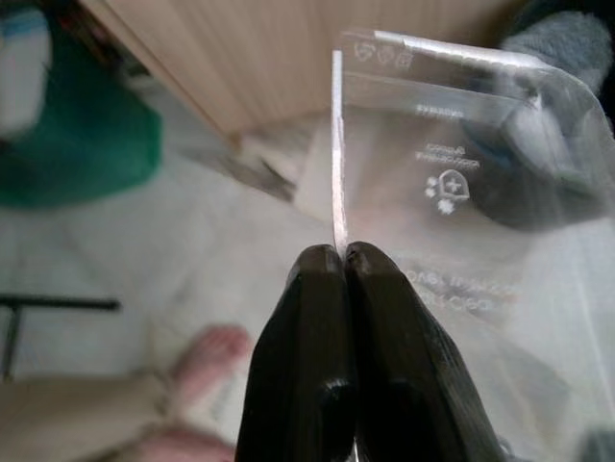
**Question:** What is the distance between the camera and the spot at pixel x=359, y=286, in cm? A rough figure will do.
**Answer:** 7 cm

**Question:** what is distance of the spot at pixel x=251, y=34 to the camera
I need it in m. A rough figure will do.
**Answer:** 0.52 m

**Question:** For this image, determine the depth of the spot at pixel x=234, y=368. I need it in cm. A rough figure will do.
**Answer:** 72 cm

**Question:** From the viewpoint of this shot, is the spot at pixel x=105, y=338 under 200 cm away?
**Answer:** yes

